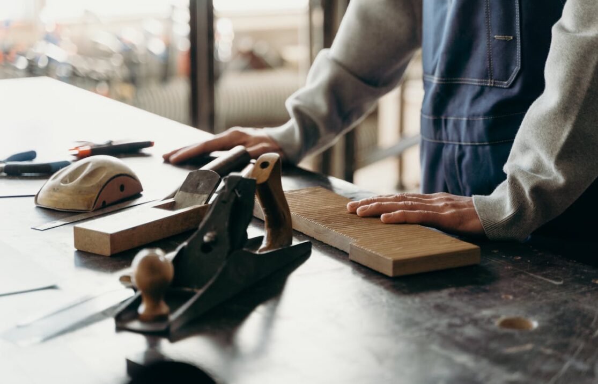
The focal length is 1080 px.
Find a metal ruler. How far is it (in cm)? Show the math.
Pixel: (94, 212)
Endpoints: (32, 228), (155, 198)
Size in the image = √((155 - 32)² + (228 - 198)²) = 127 px
True size ≈ 16.8 cm
Depth = focal length × true size / size in the image = 1080 × 16.8 / 127 = 142.9 cm
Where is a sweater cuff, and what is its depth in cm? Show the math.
Pixel: (499, 216)
Endpoints: (479, 195), (520, 240)
Size in the image = √((520 - 479)² + (240 - 195)²) = 61 px
True size ≈ 7.8 cm
Depth = focal length × true size / size in the image = 1080 × 7.8 / 61 = 138.1 cm
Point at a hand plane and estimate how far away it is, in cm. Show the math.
Pixel: (215, 254)
Endpoints: (127, 330), (283, 195)
Size in the image = √((283 - 127)² + (330 - 195)²) = 206 px
True size ≈ 22.0 cm
Depth = focal length × true size / size in the image = 1080 × 22.0 / 206 = 115.3 cm
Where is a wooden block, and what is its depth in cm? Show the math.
Pixel: (374, 236)
Endpoints: (255, 205), (478, 263)
Size in the image = √((478 - 255)² + (263 - 205)²) = 230 px
True size ≈ 27.4 cm
Depth = focal length × true size / size in the image = 1080 × 27.4 / 230 = 128.7 cm
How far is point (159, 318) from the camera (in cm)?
108.2
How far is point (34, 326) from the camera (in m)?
1.10
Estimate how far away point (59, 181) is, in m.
1.46
